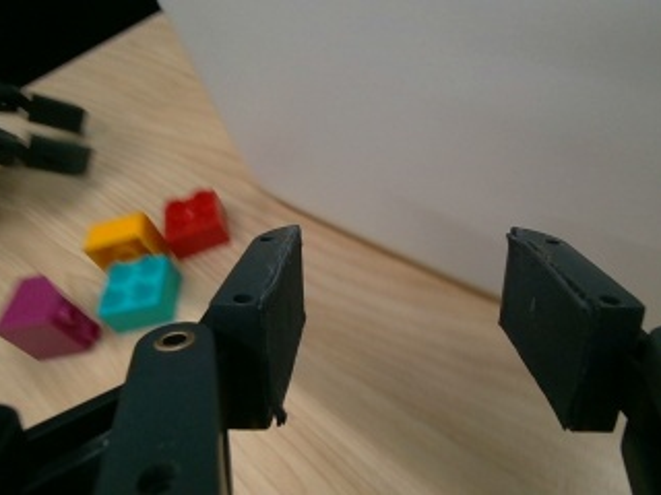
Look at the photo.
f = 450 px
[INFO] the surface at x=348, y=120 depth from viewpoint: 16 cm
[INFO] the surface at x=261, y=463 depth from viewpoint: 18 cm
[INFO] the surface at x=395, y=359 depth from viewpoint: 19 cm
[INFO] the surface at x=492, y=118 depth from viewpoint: 12 cm
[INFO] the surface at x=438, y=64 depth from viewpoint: 12 cm
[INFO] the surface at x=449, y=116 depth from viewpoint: 13 cm
